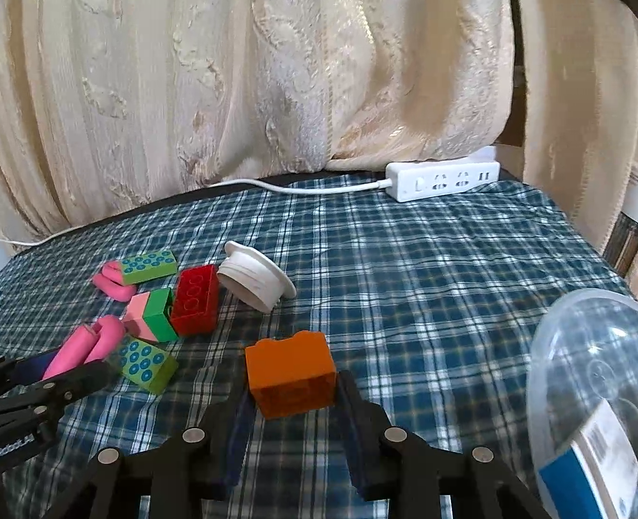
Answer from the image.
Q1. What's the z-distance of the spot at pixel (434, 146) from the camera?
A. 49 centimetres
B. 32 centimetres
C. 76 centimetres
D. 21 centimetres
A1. B.

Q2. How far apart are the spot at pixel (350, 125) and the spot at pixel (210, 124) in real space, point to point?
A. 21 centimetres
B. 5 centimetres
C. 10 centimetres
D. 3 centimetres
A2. A.

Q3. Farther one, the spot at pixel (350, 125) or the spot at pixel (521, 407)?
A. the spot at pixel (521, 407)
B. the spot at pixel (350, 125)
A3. B.

